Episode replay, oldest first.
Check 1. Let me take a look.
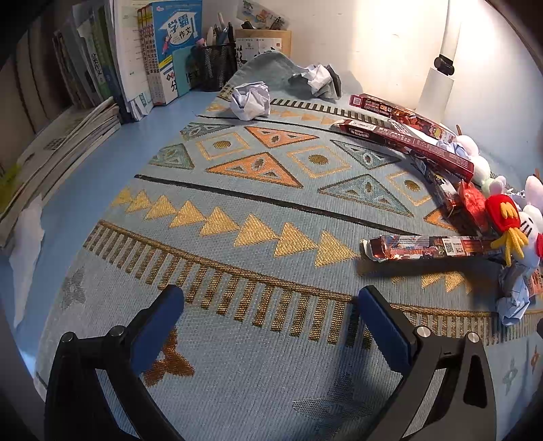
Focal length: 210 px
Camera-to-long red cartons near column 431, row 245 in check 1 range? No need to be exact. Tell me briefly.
It's about 0.11 m away.
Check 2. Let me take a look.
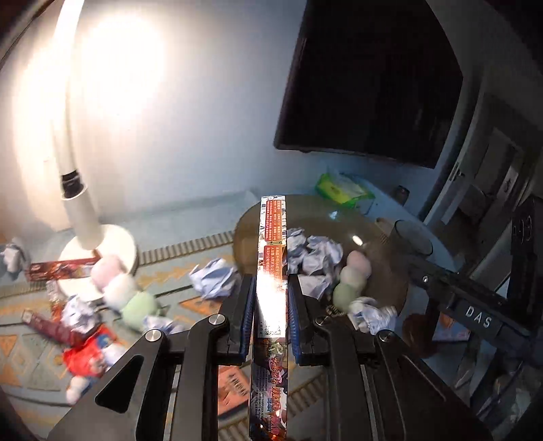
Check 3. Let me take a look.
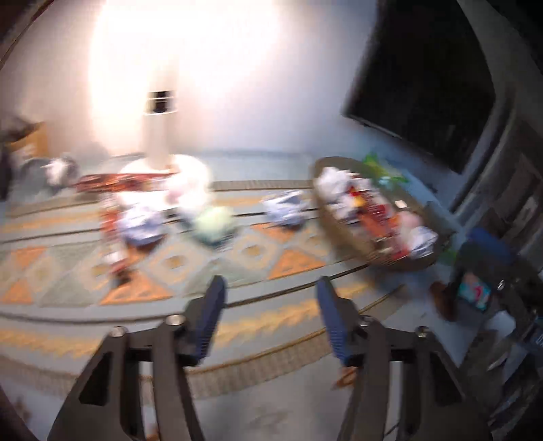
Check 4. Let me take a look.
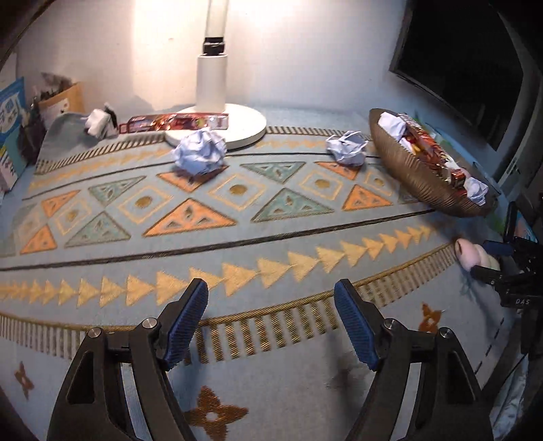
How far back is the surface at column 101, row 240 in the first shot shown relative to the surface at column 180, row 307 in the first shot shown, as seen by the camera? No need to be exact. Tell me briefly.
It's 0.03 m farther away.
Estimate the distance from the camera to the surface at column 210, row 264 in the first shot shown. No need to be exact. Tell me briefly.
Around 0.13 m.
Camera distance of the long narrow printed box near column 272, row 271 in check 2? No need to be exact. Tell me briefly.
0.11 m from the camera.
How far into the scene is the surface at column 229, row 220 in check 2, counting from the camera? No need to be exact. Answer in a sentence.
The camera is 0.40 m from the surface at column 229, row 220 in check 2.
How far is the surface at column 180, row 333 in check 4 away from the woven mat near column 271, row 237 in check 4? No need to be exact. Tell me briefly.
Close to 0.12 m.
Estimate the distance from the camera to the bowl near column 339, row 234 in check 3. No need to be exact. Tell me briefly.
Roughly 0.25 m from the viewpoint.
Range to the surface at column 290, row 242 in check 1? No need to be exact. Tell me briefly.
Roughly 0.14 m.
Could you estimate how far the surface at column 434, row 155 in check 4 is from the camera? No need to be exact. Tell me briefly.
Maybe 0.20 m.
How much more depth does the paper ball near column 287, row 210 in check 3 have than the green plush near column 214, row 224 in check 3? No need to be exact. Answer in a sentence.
The paper ball near column 287, row 210 in check 3 sits 0.04 m further back.
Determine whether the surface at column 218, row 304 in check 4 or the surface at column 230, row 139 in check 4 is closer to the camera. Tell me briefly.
Closer: the surface at column 218, row 304 in check 4
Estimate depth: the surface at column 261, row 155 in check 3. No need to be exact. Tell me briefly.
0.45 m.
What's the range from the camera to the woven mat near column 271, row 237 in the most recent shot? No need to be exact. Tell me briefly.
Roughly 0.18 m.
